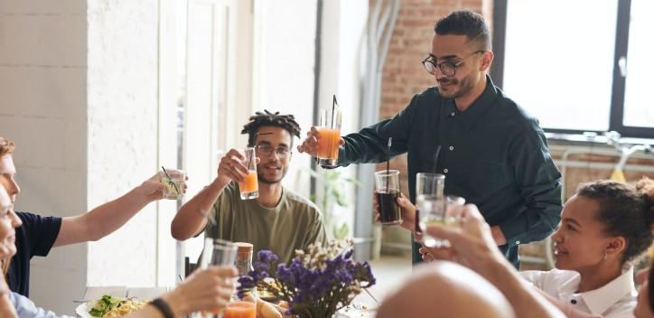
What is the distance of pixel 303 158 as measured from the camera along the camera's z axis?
5703 mm

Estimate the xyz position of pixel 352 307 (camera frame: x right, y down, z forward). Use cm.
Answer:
(8, 44, 252)

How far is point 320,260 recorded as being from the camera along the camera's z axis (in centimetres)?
210

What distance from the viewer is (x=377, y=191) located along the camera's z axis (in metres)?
2.53

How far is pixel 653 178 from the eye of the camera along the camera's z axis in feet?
19.4

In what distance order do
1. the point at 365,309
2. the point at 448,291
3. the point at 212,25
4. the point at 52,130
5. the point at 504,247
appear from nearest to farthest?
the point at 448,291
the point at 365,309
the point at 504,247
the point at 52,130
the point at 212,25

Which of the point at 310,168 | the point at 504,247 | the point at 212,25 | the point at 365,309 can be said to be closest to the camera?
the point at 365,309

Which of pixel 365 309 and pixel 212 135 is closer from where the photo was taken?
pixel 365 309

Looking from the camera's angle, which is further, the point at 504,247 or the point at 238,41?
the point at 238,41

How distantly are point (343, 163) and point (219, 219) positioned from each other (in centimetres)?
51

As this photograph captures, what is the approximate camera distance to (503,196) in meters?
3.07

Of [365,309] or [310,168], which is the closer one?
[365,309]

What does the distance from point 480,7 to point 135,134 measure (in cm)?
314

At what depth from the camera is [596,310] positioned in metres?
2.28

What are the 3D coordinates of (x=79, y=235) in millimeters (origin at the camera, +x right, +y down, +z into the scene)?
(-819, 252, 2807)

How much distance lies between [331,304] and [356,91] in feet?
13.9

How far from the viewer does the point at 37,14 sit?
365cm

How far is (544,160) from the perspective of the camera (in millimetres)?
2977

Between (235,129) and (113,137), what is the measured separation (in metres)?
1.31

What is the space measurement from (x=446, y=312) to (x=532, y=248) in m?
5.44

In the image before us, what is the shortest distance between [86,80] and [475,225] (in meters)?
2.35

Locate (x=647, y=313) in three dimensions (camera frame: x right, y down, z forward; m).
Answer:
(0.65, 0.31, 1.71)

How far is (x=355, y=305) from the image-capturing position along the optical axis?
2537mm
